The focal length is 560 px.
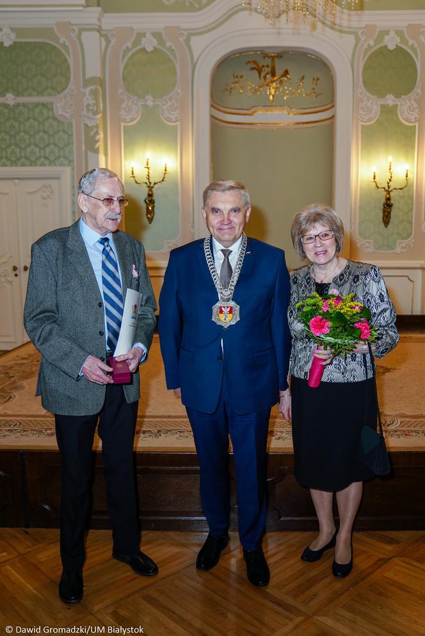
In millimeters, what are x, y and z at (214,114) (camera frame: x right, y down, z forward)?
(22, -2791, 7715)

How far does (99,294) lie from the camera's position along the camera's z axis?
7.19ft

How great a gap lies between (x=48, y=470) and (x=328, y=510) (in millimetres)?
1427

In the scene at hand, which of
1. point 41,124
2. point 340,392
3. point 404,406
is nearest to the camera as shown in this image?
point 340,392

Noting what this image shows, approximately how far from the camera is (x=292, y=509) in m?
2.86

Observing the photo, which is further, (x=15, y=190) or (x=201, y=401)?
(x=15, y=190)

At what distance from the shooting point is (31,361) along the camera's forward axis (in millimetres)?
5535

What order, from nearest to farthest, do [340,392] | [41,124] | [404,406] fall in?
[340,392]
[404,406]
[41,124]

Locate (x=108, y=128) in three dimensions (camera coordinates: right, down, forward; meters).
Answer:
(-1.28, -2.34, 6.97)

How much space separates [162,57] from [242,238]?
17.7 feet

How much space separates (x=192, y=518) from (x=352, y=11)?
6.40 metres

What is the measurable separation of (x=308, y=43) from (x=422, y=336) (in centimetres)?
378

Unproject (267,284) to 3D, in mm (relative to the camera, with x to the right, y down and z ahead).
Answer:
(226, -137, 2326)

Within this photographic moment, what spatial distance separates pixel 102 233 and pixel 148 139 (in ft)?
16.9

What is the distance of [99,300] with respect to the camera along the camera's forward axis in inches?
86.1

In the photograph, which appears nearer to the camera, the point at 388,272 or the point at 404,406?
the point at 404,406

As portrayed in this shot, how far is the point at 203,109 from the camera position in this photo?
6.93 metres

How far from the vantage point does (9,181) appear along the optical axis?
23.0 ft

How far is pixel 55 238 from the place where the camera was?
85.6 inches

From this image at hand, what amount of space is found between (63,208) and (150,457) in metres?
4.88

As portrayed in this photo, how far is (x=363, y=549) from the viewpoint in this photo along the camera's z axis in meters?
2.66

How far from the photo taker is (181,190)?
7074mm

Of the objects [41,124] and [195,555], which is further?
[41,124]
